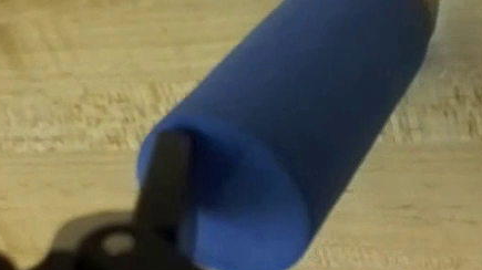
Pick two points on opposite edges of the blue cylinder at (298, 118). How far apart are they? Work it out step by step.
True size ≈ 3.5 cm
Endpoints: (232, 51), (353, 173)
Apparent size = √((353 − 232)² + (173 − 51)²) = 172 px
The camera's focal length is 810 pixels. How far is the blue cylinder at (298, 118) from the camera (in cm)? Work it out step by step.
Distance from the camera = focal length × true size / apparent size = 810 × 3.5 / 172 = 16.5 cm
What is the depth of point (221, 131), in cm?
14.7
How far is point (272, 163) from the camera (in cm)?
14.4
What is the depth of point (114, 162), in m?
0.273
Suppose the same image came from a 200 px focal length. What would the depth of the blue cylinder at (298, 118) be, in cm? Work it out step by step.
Distance from the camera = focal length × true size / apparent size = 200 × 3.5 / 172 = 4.1 cm
